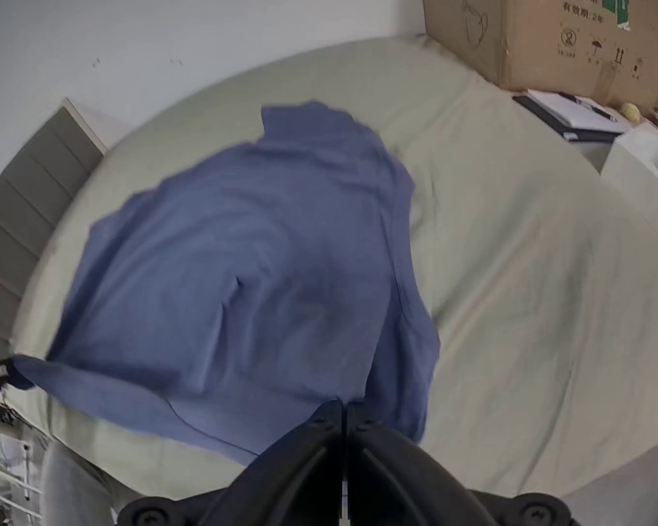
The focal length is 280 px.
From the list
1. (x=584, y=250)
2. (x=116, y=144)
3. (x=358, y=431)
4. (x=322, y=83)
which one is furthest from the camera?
(x=116, y=144)

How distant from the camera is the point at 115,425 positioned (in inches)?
9.07

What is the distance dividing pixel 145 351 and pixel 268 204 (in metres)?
0.233

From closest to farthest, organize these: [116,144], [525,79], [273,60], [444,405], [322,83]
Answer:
[444,405] → [525,79] → [322,83] → [273,60] → [116,144]

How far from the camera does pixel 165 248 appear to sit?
0.351m

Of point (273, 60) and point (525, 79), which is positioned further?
point (273, 60)

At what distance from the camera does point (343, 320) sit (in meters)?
0.226

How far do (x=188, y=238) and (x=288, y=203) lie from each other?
0.480ft

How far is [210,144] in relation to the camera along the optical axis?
51.2 centimetres

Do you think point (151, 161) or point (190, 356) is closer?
point (190, 356)

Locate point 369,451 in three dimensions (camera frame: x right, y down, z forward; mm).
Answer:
(11, 53, 65)

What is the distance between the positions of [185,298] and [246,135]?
1.124 ft

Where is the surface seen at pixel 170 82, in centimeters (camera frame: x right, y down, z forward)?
(-64.4, -75.1, 86.4)

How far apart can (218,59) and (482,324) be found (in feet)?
3.872

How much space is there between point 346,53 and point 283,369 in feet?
2.832

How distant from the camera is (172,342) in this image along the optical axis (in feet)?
0.880

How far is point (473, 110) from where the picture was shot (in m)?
0.371

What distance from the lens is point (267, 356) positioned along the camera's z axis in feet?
0.741

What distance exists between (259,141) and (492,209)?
1.131ft

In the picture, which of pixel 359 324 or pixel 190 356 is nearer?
pixel 359 324

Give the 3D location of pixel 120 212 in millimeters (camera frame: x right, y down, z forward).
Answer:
(-431, -115, 467)

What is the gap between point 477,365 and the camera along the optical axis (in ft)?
0.598

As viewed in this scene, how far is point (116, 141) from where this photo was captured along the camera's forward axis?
1.020 meters
